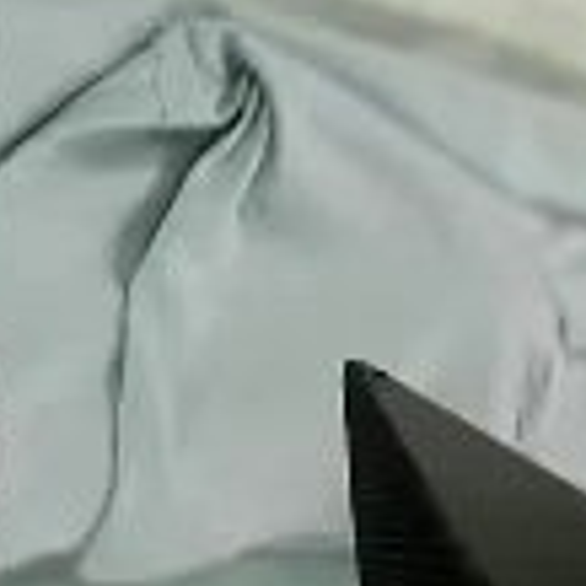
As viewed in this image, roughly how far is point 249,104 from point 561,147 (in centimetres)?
13.9

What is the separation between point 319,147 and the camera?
0.407 m

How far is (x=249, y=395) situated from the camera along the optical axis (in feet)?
1.386

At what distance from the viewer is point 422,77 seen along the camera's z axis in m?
0.422

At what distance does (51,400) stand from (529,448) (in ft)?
0.685

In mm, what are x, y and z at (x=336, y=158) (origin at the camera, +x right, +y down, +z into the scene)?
(14, -43, 412)

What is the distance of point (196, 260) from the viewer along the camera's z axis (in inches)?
15.49

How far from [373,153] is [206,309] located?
75 millimetres

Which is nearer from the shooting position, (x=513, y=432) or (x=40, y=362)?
(x=40, y=362)

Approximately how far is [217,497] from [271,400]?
0.118ft

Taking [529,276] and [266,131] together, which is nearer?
[266,131]

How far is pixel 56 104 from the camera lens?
1.143 feet

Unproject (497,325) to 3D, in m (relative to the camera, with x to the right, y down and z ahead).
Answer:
(0.074, 0.012, 0.479)

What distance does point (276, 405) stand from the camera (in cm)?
43.0

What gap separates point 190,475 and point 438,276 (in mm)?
111

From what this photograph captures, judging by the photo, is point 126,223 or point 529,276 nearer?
point 126,223

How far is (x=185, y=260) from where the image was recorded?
1.283ft

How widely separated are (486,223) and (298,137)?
92 millimetres

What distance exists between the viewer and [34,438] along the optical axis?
380 mm

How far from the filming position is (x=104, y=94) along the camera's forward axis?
0.356 m

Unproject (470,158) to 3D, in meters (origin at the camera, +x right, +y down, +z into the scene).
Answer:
(0.060, -0.046, 0.446)
